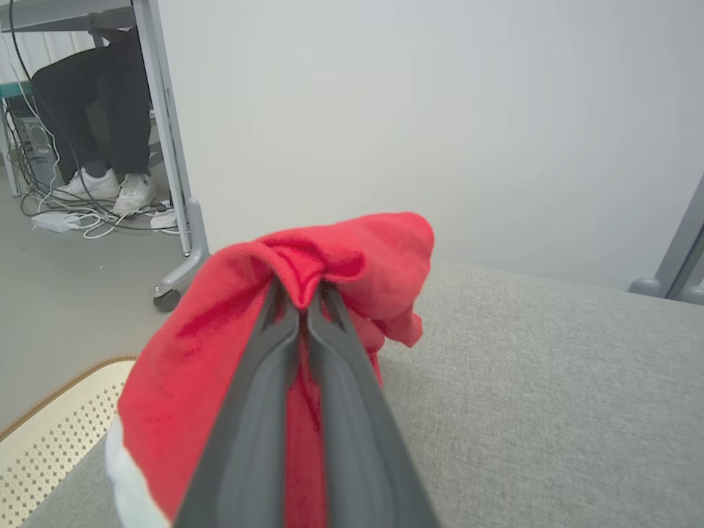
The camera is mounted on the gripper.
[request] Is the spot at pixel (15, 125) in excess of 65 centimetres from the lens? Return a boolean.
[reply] True
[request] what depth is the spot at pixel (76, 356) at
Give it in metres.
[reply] 0.734 metres, roughly.
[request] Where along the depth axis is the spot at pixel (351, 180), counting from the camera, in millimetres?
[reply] Looks like 730 millimetres.
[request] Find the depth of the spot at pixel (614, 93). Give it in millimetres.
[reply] Close to 528 millimetres.
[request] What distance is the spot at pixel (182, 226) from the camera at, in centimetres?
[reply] The spot at pixel (182, 226) sits about 103.4 centimetres away.
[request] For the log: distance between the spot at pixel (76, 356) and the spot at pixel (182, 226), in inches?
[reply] roughly 17.8 inches
